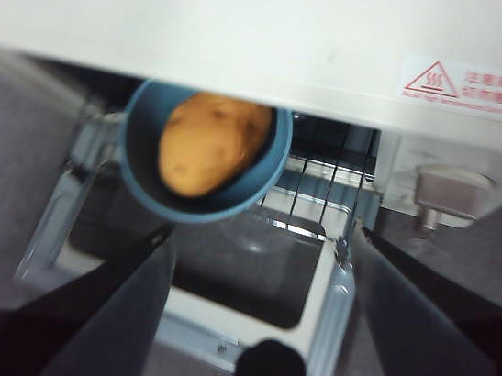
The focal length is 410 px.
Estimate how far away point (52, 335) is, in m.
0.07
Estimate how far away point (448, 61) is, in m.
0.17
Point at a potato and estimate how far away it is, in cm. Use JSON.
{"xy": [214, 133], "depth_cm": 24.4}
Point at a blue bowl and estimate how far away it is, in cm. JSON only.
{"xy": [149, 109], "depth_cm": 29.4}
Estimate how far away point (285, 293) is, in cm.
35.9
